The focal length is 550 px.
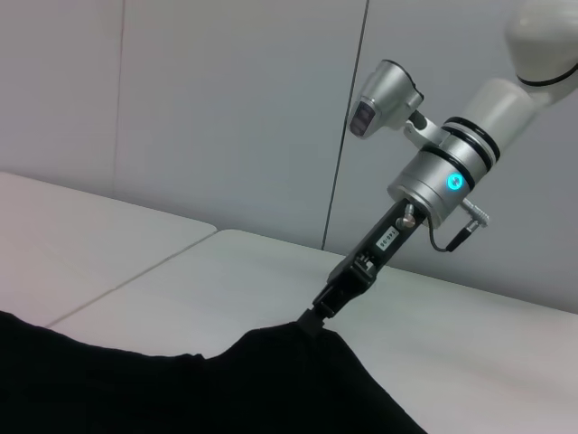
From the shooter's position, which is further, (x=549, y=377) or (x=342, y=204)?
(x=342, y=204)

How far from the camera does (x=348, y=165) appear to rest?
0.84 m

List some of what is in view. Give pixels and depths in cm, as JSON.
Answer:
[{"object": "shirt", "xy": [272, 381], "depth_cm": 45.4}]

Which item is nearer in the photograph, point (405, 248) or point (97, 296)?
point (97, 296)

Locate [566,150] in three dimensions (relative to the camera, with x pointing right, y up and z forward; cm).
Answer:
(38.2, 9.4, 74.8)

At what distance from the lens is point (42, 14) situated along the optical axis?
90.4cm

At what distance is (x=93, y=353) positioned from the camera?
0.47 meters

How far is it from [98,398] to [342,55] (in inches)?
23.24

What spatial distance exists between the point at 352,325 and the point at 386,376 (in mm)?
102

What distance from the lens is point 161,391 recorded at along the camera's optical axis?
1.413 feet

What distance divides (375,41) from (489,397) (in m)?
0.51

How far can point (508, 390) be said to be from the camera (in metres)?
0.53

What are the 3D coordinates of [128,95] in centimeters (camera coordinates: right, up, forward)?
(-25.2, 20.4, 90.5)

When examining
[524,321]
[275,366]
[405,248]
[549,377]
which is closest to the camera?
[275,366]

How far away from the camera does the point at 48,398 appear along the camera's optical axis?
41.0cm

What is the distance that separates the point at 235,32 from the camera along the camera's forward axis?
0.84 meters

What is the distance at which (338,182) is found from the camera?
852 mm

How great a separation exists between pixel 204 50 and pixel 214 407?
23.76 inches
